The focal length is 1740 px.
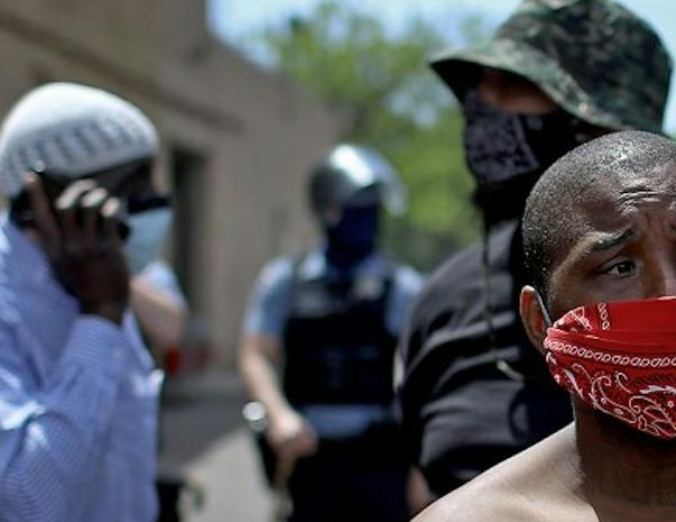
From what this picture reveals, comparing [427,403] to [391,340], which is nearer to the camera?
[427,403]

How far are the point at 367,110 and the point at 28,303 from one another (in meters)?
55.8

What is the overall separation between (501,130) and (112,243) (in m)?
0.75

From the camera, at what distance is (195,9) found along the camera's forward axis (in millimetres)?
27600

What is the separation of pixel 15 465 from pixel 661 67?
1.32 meters

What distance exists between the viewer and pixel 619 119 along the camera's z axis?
2.92 meters

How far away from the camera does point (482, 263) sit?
121 inches

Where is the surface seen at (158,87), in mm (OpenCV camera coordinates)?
(-2551, -2485, 25457)

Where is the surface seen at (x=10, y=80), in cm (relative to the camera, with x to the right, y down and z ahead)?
(-353, -195, 1944)

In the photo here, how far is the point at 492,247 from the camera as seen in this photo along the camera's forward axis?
3046 millimetres

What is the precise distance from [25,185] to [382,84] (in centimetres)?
5580

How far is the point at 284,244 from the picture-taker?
116 feet

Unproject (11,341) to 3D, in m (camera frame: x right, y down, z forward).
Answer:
(-0.58, 0.14, 3.16)

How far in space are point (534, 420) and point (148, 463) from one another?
976 mm

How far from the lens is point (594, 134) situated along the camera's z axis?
2.95 m

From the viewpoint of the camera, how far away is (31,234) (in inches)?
131

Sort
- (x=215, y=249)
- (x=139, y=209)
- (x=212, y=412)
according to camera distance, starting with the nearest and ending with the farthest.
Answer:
(x=139, y=209), (x=212, y=412), (x=215, y=249)

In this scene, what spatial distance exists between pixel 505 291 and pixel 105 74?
2042 cm

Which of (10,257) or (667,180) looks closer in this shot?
(667,180)

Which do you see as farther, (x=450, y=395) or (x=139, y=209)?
(x=139, y=209)

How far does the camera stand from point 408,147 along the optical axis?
5995cm

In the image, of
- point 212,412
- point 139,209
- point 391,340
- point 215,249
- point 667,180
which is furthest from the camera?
point 215,249

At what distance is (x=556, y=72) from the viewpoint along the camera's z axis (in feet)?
9.72
